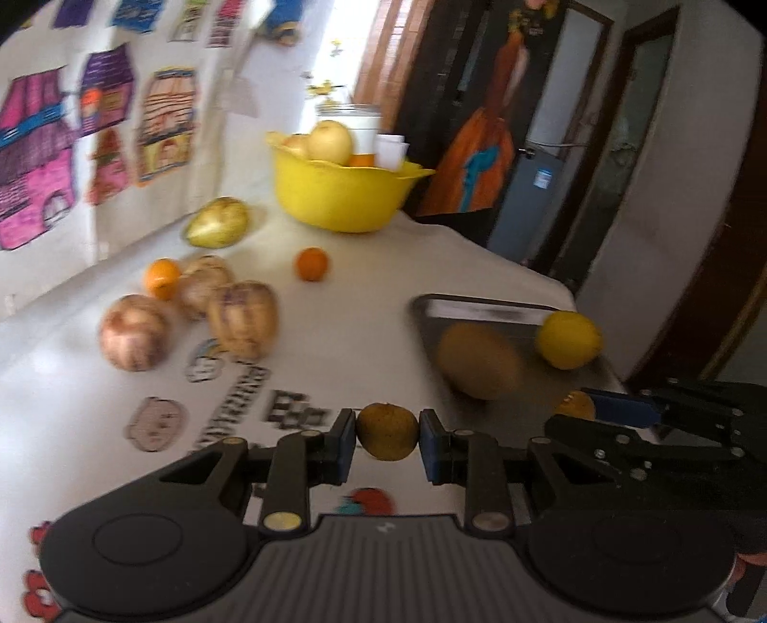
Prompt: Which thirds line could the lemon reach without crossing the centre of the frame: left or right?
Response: Right.

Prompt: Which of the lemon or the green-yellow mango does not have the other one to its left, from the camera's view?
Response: The green-yellow mango.

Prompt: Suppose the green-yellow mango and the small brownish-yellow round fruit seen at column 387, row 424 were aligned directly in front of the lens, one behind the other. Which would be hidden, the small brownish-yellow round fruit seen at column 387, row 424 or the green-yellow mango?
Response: The green-yellow mango.

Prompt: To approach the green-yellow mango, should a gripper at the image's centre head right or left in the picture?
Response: Left.

